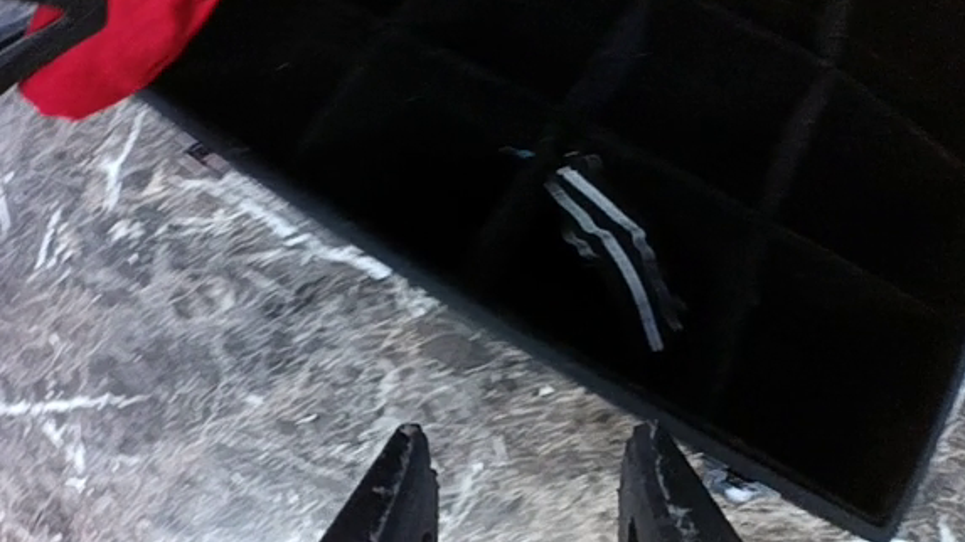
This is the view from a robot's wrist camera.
Do you know how far the fingertips are from the black divided box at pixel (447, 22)? Round it. Tell me briefly.
Answer:
Looks like 0.22 m.
